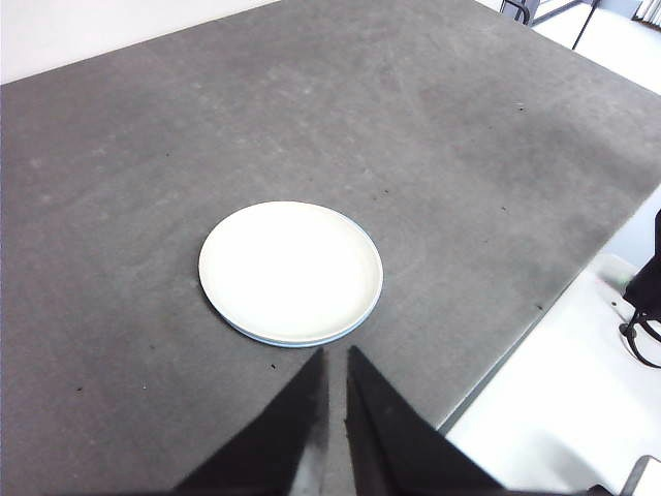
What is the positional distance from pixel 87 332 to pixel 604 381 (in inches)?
21.51

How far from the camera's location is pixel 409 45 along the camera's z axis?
921mm

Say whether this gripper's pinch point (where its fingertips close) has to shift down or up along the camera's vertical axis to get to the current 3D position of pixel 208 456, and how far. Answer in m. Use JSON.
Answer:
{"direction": "down", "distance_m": 0.156}

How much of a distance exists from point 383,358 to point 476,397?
102 mm

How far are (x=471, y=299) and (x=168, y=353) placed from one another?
1.124 feet

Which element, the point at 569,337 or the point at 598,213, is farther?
the point at 598,213

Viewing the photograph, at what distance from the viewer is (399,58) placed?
35.00 inches

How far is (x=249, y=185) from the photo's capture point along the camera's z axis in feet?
2.096

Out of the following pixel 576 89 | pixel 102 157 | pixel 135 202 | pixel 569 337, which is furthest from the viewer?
pixel 576 89

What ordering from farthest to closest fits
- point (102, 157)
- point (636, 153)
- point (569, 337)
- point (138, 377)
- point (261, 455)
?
point (636, 153) > point (102, 157) > point (569, 337) > point (138, 377) > point (261, 455)

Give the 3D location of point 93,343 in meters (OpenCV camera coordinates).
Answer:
(-0.247, 0.096, 0.476)

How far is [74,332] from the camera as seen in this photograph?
0.481m

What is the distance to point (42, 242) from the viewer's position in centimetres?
54.7

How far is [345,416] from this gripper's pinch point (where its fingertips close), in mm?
358

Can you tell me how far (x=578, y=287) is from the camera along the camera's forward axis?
0.585 m

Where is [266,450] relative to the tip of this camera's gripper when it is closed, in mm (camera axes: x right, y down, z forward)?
(-13, 3, -47)

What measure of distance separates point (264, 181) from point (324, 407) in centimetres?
56.3

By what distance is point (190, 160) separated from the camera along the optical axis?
0.657 metres

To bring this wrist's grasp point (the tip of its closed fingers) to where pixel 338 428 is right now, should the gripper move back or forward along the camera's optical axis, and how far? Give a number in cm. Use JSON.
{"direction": "forward", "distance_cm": 32.5}

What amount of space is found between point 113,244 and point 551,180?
61.4 centimetres

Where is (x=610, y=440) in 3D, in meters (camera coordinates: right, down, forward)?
(0.270, 0.191, 0.467)

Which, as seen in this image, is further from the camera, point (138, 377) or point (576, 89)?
point (576, 89)

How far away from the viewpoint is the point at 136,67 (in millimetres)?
782

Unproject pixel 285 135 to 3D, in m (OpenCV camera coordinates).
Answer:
(-0.080, -0.171, 0.712)

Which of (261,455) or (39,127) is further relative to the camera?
(39,127)

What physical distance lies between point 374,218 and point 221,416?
1.015 ft

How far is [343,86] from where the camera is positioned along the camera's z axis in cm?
81.3
